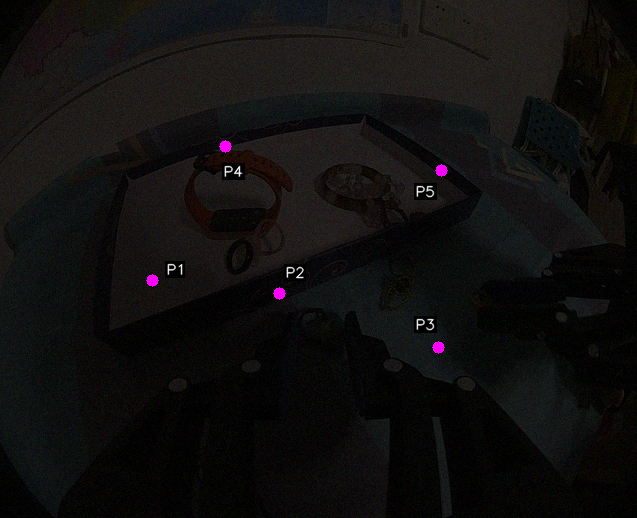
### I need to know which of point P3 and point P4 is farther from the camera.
point P4

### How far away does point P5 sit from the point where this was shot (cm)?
21.2

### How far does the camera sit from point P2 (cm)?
13.2

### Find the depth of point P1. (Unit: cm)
13.9

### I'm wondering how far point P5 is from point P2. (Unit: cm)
19.6

